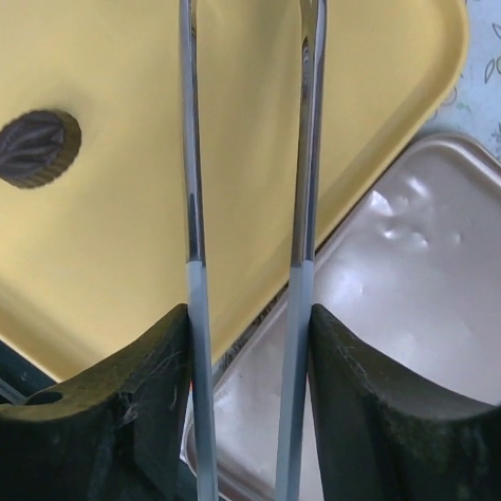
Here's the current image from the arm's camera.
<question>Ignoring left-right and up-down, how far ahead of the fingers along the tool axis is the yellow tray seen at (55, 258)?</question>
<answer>0.040 m</answer>
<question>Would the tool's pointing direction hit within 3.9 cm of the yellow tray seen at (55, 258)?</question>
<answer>no</answer>
